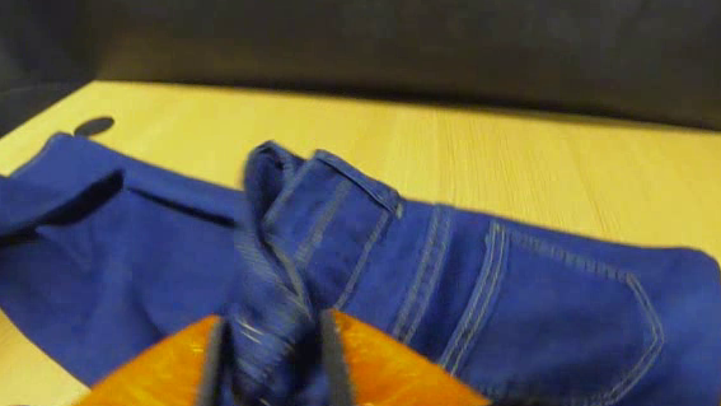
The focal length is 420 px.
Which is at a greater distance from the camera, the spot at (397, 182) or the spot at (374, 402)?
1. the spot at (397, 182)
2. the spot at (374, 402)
1
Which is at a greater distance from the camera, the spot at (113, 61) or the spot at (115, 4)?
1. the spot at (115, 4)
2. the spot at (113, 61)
2
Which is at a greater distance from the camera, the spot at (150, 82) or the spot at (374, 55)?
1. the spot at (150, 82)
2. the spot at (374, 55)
1
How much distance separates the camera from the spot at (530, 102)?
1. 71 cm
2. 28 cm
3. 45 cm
3
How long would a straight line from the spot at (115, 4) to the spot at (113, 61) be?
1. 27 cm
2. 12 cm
2
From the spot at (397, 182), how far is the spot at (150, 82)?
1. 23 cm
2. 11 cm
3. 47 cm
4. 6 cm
3
